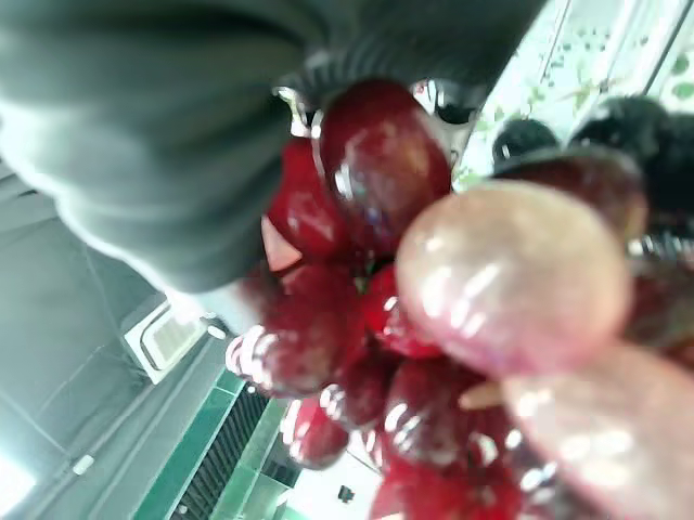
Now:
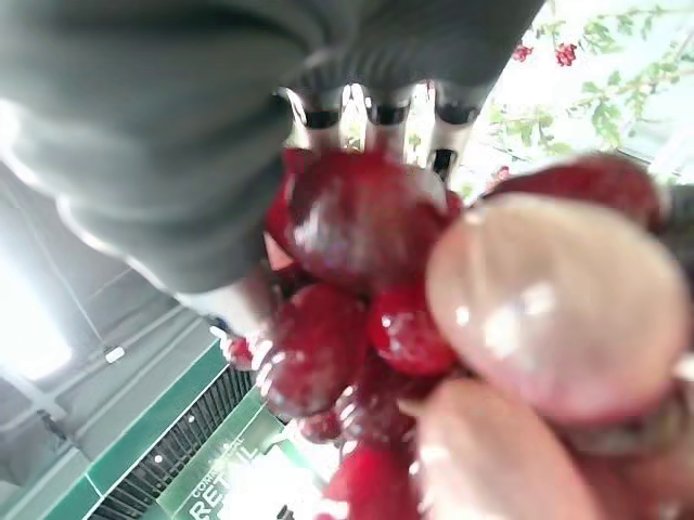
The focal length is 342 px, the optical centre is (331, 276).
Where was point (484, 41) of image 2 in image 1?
on the gripper
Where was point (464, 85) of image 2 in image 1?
on the gripper
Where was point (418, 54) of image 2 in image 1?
on the gripper
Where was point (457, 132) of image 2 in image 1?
on the gripper
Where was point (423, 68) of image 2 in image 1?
on the gripper
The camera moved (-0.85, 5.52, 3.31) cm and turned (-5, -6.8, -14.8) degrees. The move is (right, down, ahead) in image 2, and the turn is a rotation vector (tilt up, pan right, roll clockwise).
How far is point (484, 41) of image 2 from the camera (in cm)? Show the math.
Match in image 1: it moves with the camera, so can't triangulate
Depth by eye ≈ 8.6 cm
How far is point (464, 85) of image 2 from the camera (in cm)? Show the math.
Match in image 1: it moves with the camera, so can't triangulate
Depth by eye ≈ 10.2 cm
